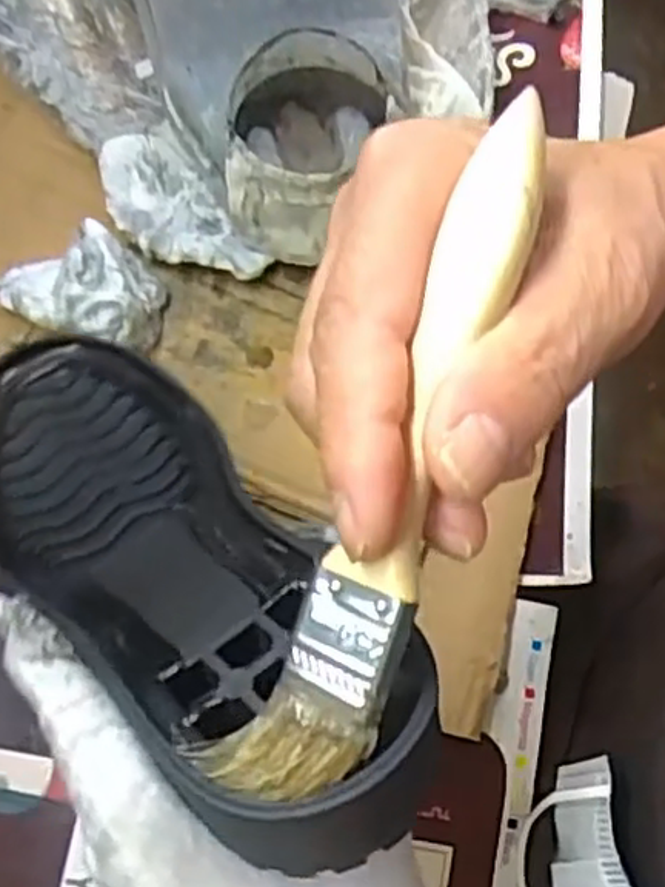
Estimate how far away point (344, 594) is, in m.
0.17
